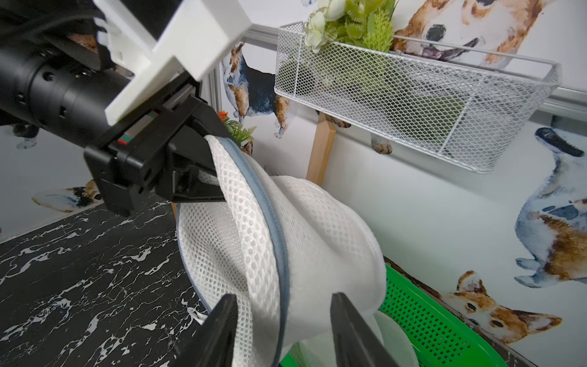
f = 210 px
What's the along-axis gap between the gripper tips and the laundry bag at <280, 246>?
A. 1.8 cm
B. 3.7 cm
A
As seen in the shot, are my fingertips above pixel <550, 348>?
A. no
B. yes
B
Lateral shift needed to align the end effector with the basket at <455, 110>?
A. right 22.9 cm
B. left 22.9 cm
A
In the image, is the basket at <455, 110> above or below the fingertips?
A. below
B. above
B
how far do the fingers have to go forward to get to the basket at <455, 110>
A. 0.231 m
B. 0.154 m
A
